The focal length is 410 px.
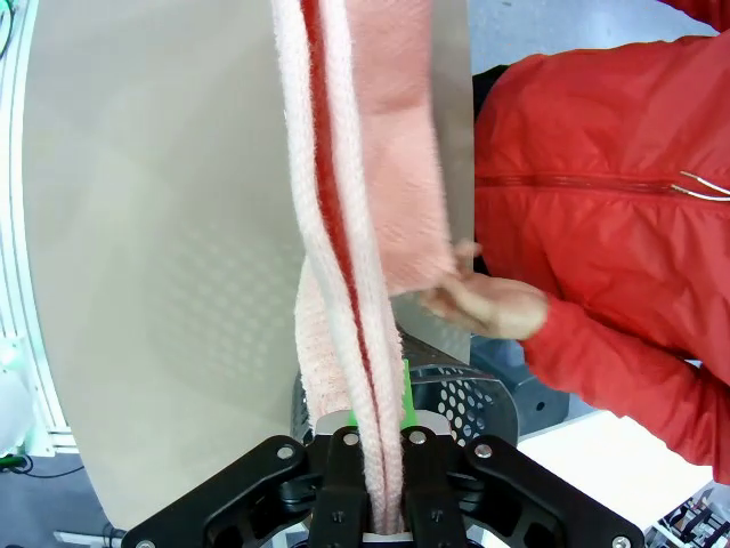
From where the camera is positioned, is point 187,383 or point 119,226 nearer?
point 119,226

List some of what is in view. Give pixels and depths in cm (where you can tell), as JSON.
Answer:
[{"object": "towel", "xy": [359, 171]}, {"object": "basket", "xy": [462, 400], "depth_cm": 49.9}]

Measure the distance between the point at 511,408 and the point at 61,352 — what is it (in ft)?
1.859

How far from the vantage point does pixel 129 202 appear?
43.3 cm

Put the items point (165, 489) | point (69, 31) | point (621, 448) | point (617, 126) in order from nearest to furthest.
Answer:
point (617, 126) < point (69, 31) < point (165, 489) < point (621, 448)

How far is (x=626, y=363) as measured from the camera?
36.5 cm

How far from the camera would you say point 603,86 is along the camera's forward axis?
1.108 feet

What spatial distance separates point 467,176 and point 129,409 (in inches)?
22.06

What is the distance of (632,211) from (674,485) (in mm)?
1203

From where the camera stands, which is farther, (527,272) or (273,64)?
(527,272)

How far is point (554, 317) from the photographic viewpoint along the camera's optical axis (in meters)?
0.392

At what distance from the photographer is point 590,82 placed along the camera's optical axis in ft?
1.166

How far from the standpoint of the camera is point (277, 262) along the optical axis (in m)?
0.496

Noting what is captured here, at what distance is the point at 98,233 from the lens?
1.409 ft

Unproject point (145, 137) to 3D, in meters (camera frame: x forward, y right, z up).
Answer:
(0.422, -0.263, 0.172)

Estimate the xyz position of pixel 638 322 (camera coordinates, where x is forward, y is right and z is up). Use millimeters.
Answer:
(362, 283, -42)

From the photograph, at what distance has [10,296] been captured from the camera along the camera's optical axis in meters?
0.523

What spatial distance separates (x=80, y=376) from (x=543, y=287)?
623mm
